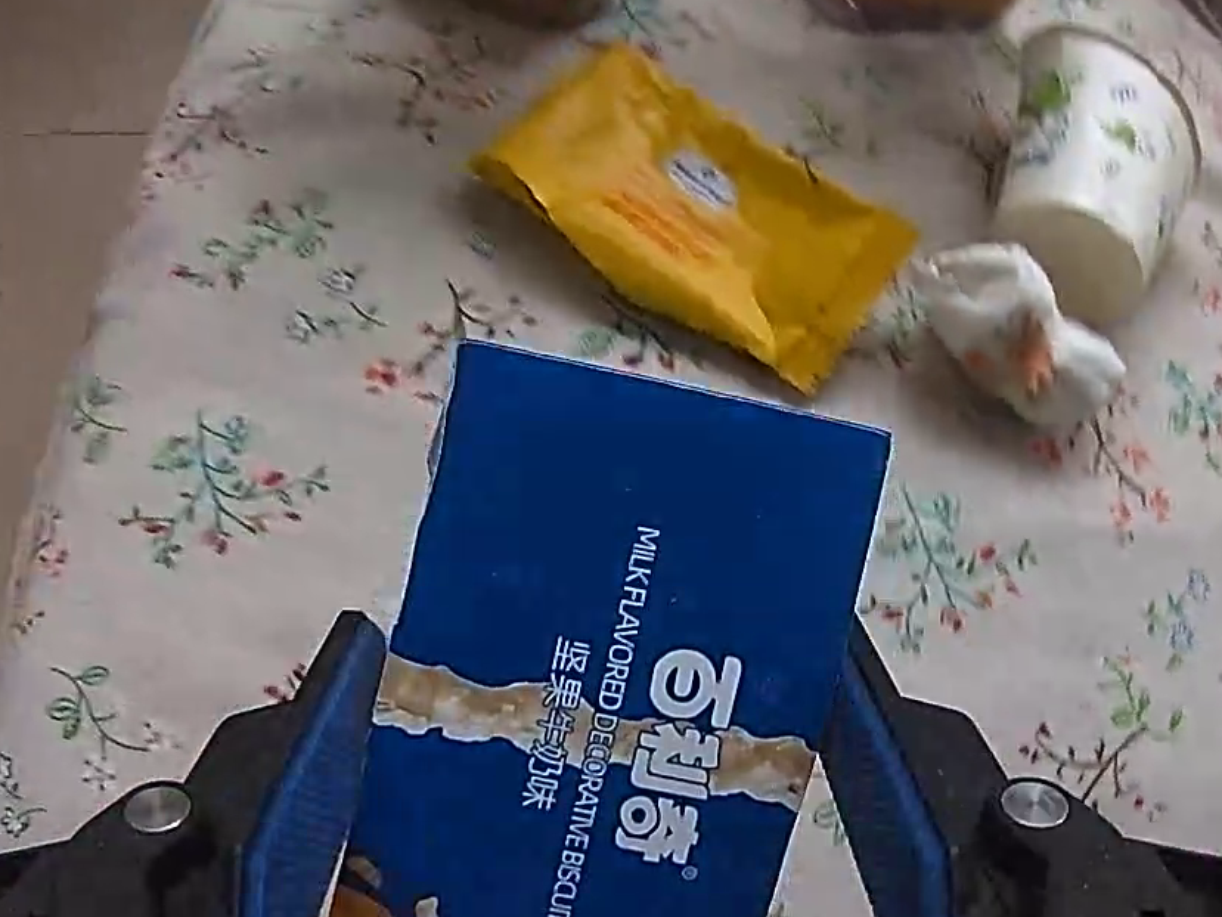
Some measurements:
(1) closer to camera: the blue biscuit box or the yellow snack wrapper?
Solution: The blue biscuit box.
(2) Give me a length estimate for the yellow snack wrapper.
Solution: Roughly 4.6 inches.
